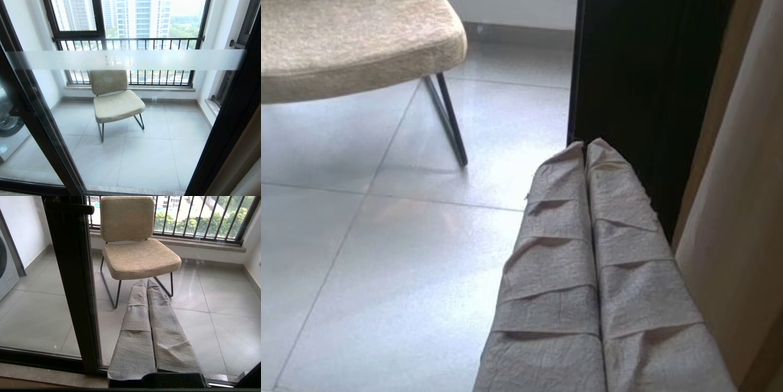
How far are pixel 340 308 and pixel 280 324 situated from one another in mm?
136

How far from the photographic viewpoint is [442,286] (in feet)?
4.87

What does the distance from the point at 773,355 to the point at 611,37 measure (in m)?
0.29

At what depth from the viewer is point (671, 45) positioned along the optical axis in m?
0.53

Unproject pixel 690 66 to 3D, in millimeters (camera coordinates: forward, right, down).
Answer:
(538, 147, -111)

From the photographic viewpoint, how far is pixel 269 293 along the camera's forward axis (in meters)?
1.48

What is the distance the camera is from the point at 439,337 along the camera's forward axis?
1.39m

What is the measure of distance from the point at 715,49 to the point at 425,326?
104.8 cm

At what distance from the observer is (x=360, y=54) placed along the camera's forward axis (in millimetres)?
1473

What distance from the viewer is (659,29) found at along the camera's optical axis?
527 mm

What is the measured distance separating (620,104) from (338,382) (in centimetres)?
99.4

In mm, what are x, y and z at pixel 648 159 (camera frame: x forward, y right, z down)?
(612, 125, -35)

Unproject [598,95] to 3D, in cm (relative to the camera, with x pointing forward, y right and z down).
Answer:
(59.1, 7.4, -9.5)

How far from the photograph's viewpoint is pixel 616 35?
1.785 feet

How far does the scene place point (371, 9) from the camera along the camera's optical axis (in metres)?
1.64

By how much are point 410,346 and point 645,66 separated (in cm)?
99.4

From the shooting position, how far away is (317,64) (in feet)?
4.74
